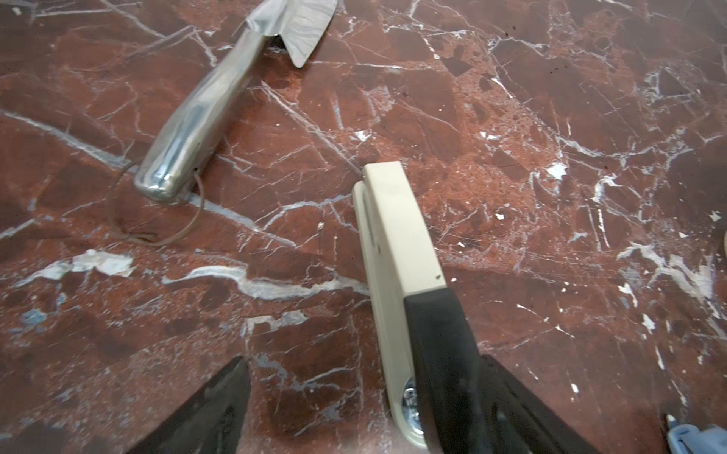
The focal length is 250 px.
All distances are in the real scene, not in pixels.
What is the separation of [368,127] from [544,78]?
0.662ft

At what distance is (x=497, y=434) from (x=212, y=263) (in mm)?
160

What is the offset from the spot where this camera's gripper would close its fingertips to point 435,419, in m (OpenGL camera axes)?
(0.029, -0.018, -0.003)

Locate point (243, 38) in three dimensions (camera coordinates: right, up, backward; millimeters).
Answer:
(-86, 127, -185)

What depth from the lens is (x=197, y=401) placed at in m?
0.071

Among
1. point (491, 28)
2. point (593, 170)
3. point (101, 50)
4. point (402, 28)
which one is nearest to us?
point (101, 50)

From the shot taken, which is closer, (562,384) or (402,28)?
(562,384)

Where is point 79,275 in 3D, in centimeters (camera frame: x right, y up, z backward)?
(-16.1, -2.6, -14.4)

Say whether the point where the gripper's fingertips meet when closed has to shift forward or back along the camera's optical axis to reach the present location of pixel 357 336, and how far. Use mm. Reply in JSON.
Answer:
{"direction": "forward", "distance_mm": 61}

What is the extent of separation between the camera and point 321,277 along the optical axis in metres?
0.164

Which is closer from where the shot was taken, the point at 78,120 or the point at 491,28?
the point at 78,120

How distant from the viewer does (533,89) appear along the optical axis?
254mm

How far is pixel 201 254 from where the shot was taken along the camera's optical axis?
0.518ft

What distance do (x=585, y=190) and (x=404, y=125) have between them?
166 millimetres

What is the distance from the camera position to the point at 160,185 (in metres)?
0.146

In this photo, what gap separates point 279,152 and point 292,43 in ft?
0.286

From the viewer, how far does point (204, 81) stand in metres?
0.165

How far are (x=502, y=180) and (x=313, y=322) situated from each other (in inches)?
7.08

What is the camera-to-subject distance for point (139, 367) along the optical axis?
13.5cm

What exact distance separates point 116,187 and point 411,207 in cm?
18.8

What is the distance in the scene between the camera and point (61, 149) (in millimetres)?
166

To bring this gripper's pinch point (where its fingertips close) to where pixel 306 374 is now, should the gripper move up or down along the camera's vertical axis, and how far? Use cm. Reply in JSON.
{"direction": "down", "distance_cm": 2.8}

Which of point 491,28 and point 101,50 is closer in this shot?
point 101,50

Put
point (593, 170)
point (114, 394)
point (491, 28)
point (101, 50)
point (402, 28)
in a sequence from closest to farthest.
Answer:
point (114, 394), point (101, 50), point (593, 170), point (402, 28), point (491, 28)

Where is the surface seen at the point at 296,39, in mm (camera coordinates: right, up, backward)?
(-54, 142, -208)

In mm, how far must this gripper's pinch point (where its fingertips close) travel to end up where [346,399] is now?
65

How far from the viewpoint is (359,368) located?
0.150 m
